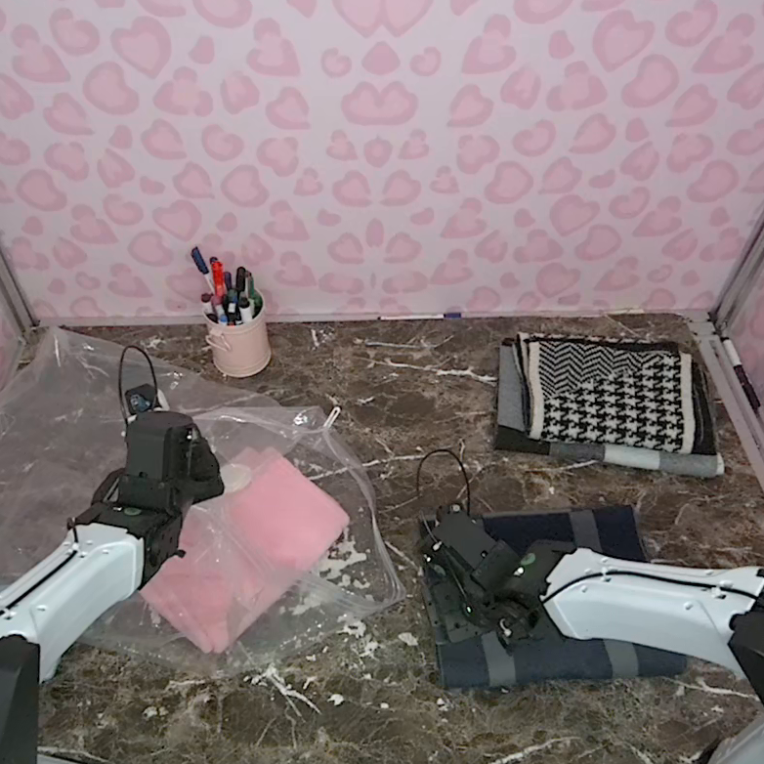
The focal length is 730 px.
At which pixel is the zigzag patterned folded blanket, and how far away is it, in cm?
(543, 360), 108.9 cm
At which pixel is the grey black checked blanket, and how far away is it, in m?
(704, 459), 1.022 m
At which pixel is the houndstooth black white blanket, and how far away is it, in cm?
(581, 389), 106.3 cm
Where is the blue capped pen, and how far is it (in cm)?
(196, 257), 108.6 cm
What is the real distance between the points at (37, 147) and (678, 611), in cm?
97.0
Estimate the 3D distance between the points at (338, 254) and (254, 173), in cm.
19.2
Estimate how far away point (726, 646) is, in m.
0.466
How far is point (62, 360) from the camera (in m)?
1.158
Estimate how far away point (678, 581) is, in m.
0.541
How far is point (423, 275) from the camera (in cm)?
121.6
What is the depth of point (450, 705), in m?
0.839
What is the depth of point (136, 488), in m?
0.706
